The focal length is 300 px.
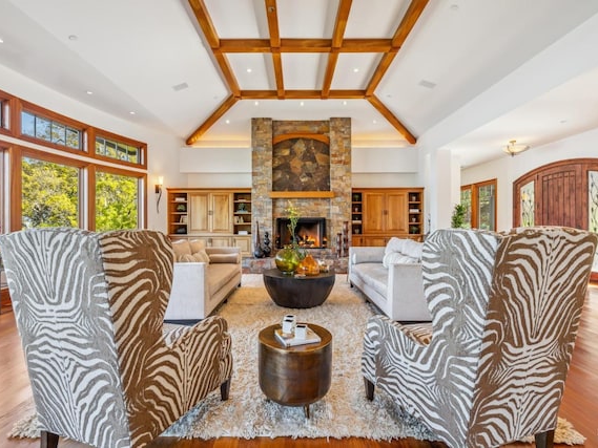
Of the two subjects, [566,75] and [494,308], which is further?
[566,75]

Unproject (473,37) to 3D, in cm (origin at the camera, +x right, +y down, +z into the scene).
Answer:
(248, -267, 426)

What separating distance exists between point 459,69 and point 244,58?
378cm

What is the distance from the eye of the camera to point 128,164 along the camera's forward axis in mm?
6582

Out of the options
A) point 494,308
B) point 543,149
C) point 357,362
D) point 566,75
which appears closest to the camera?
point 494,308

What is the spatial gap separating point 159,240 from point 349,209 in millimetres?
6872

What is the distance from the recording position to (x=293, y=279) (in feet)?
12.3

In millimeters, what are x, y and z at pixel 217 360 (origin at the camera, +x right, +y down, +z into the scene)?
(-505, 838, 1825)

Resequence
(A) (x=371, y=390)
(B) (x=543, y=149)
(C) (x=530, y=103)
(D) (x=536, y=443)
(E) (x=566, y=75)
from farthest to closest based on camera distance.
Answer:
(B) (x=543, y=149) → (C) (x=530, y=103) → (E) (x=566, y=75) → (A) (x=371, y=390) → (D) (x=536, y=443)

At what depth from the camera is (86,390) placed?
133 centimetres

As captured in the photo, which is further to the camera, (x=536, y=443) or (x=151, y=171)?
(x=151, y=171)

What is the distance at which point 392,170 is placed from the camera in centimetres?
841

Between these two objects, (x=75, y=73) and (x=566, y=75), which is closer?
(x=566, y=75)

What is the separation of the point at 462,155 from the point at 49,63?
824 cm

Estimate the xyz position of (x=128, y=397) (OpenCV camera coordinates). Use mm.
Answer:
(-736, 748, 1281)

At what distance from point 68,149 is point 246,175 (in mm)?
4346

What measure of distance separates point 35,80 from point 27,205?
1896 mm

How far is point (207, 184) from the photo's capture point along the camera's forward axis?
878 cm

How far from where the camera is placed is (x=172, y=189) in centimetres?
801

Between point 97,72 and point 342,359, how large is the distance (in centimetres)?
526

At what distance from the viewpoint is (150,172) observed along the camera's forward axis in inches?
285

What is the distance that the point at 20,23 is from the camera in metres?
3.39

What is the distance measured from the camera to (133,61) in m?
4.65
